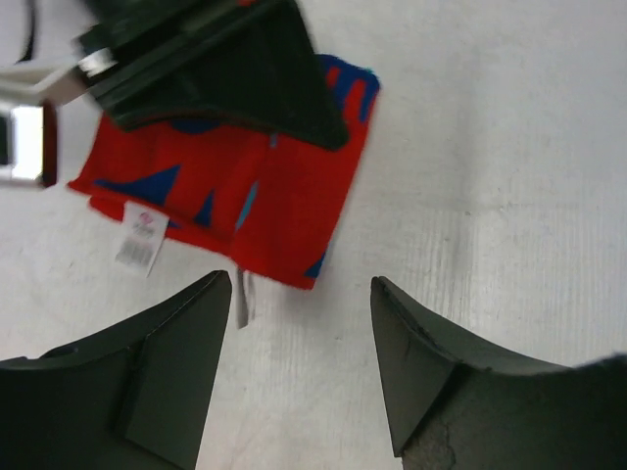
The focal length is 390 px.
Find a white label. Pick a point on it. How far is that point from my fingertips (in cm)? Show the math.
Where the fingertips would meet: pixel (298, 283), depth ≈ 14.9 cm
White label: pixel (140, 235), depth ≈ 26.4 cm
Ahead = object depth - fingertip depth = 26.4 - 14.9 = 11.5 cm
Right of the fingertips ≈ -11.3 cm
Down from the fingertips ≈ -2.0 cm
Distance = sqrt(ahead^2 + right^2 + down^2) = sqrt(11.5^2 + (-11.3)^2 + (-2.0)^2) = 16.2 cm
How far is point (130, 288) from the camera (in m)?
0.265
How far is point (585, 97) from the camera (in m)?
0.241
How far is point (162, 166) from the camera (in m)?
0.253
